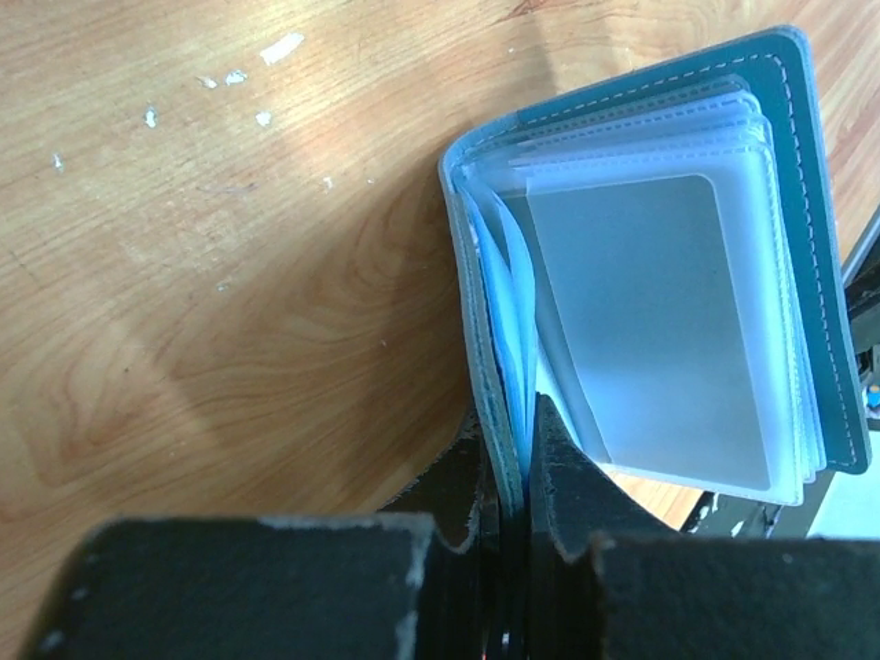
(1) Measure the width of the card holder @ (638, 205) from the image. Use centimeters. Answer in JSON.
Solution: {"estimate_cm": 7.2}
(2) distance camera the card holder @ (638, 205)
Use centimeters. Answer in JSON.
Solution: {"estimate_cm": 11.3}
